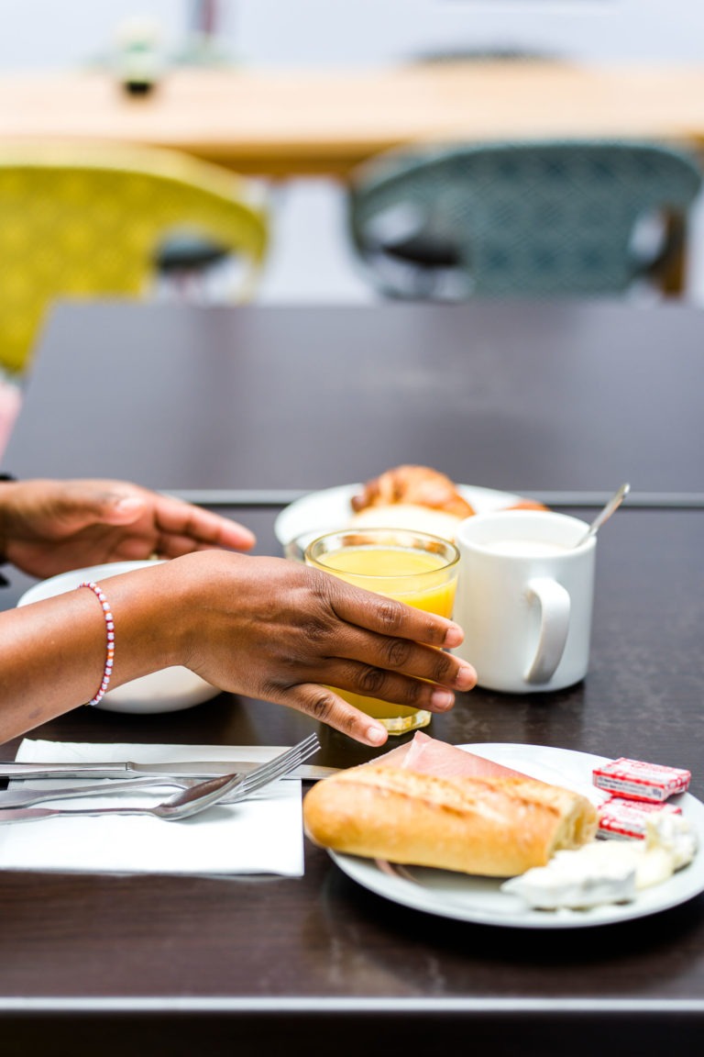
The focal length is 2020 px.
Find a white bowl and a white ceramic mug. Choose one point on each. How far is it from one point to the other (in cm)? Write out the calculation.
White bowl: pixel (144, 687), depth ≈ 110.3 cm
White ceramic mug: pixel (524, 599), depth ≈ 112.9 cm
Difference in the image plane ≈ 21.5 cm
Depth difference = 112.9 - 110.3 = 2.6 cm
Total distance = sqrt(difference in the image plane^2 + depth difference^2) = sqrt(21.5^2 + 2.6^2) = 21.7 cm
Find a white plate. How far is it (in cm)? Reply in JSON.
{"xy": [341, 509], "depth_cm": 134.7}
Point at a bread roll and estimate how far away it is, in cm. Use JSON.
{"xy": [446, 819], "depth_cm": 93.7}
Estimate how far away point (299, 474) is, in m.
1.484
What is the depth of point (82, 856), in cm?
97.5
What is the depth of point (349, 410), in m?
1.627
